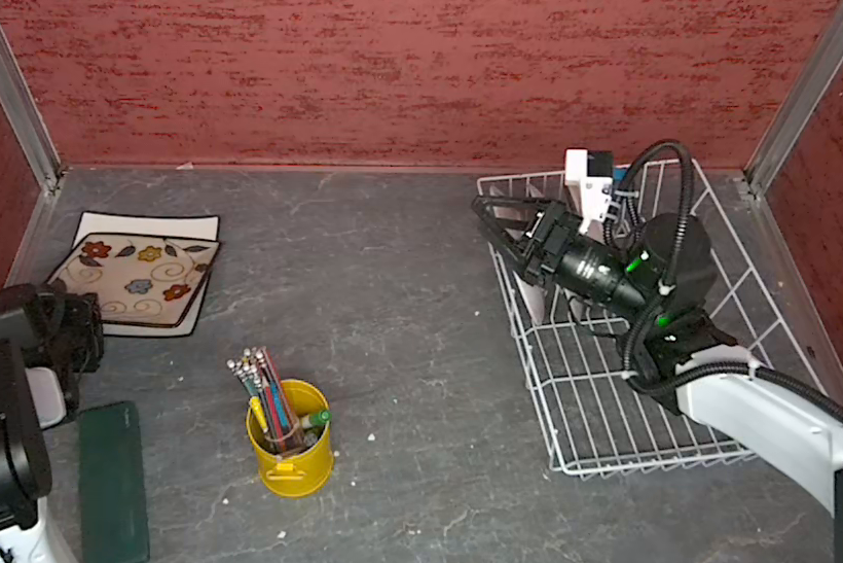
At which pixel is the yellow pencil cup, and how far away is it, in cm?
(300, 472), 82.7 cm
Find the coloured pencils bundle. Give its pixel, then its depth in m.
(282, 426), 0.842 m
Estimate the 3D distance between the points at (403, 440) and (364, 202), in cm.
42.0
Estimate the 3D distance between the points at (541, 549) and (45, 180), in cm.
97.2
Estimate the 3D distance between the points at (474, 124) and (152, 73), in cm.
51.0
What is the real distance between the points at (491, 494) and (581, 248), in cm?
35.0
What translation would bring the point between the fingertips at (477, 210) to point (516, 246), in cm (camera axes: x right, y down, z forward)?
2.6, 3.7, -7.7
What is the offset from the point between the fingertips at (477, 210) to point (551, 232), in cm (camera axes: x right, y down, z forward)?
6.0, 2.4, -7.6
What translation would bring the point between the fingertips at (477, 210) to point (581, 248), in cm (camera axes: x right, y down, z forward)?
9.4, 3.9, -5.6
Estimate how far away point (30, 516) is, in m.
0.53
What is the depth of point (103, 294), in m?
1.03
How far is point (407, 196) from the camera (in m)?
1.23
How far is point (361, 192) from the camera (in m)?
1.23
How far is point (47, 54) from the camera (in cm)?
111.4
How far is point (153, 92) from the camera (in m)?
1.17
